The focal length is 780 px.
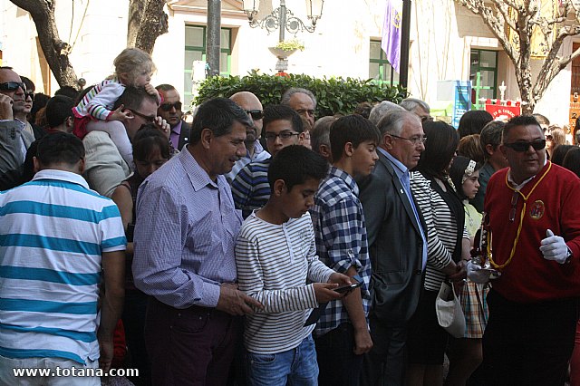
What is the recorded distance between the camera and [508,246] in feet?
16.6

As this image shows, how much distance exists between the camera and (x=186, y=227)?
371cm

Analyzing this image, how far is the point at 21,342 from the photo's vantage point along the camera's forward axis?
3.69m

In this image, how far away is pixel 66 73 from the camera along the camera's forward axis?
11.6 m

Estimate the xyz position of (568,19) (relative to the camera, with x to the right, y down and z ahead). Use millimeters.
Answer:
(9522, -5930, 26531)

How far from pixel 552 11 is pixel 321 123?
2040cm

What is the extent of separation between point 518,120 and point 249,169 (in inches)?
71.8

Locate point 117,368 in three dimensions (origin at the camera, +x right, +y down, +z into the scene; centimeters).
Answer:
(-104, 106, 470)

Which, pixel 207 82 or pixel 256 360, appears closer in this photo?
pixel 256 360

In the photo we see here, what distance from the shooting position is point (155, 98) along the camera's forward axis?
5871mm

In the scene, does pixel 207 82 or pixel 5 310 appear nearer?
pixel 5 310

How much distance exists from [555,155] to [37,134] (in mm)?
4412

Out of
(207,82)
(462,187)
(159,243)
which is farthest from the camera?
(207,82)

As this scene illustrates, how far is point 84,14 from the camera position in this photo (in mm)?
20203

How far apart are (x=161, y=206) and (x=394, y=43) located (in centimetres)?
897

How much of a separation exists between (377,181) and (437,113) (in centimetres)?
1096

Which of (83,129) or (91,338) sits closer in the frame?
(91,338)

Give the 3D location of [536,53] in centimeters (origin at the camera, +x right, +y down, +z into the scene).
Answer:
(752, -425, 2372)

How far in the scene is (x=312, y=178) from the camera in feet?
13.4

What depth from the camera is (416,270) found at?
16.6ft

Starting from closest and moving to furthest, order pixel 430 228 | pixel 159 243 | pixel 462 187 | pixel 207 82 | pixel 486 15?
pixel 159 243, pixel 430 228, pixel 462 187, pixel 207 82, pixel 486 15

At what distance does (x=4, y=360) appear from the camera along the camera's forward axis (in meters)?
3.74

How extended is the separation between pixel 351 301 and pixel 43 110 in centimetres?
474
